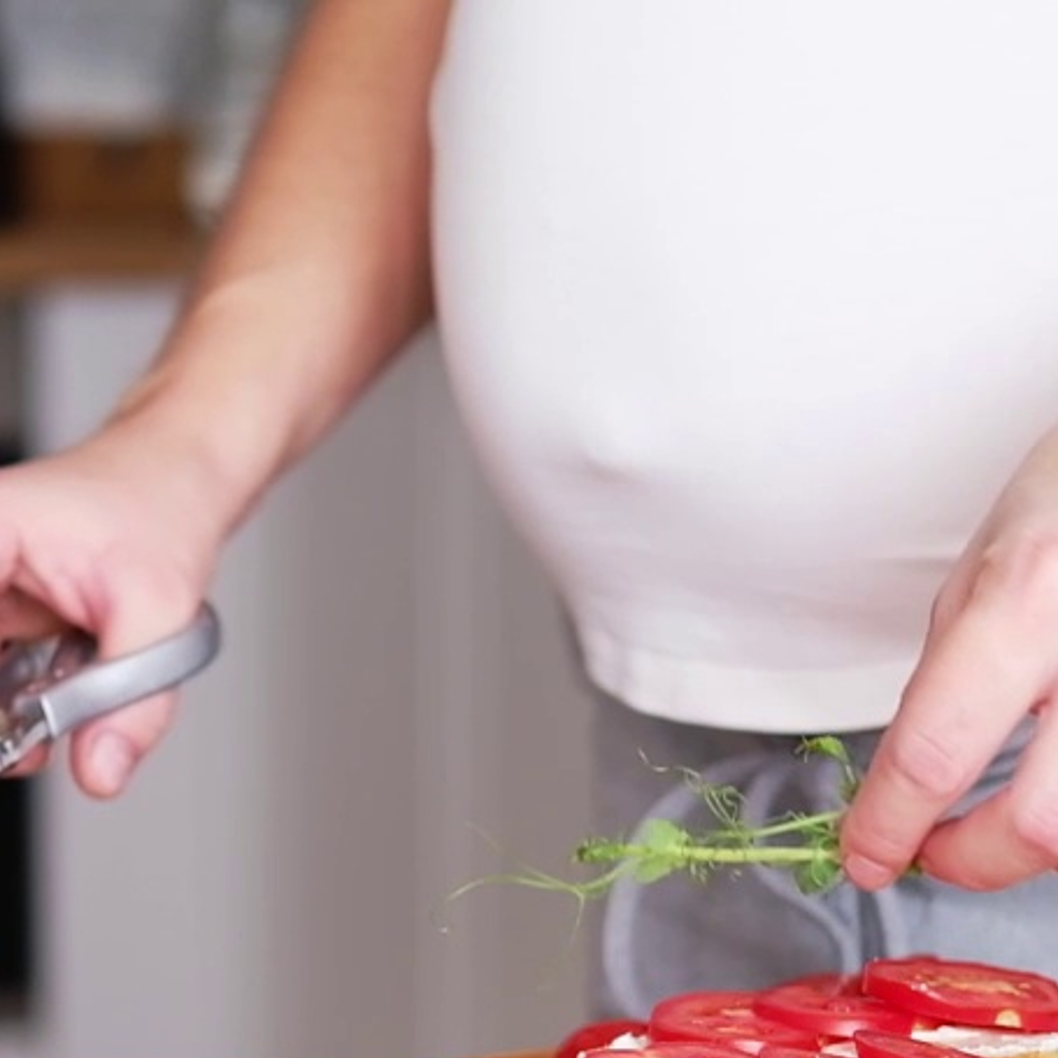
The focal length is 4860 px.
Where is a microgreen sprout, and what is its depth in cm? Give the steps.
Pixel: (719, 838)
Opposite edges: (512, 880), (847, 808)
Apparent size = √((847 − 512)² + (880 − 808)²) = 343 px
True size ≈ 9.3 cm
Depth = focal length × true size ÷ apparent size = 4860 × 9.3 ÷ 343 = 131.8 cm
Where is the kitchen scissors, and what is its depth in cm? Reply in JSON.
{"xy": [47, 703], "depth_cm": 136.1}
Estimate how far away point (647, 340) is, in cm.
138.0
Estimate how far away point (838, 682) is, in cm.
142.3
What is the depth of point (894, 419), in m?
1.354
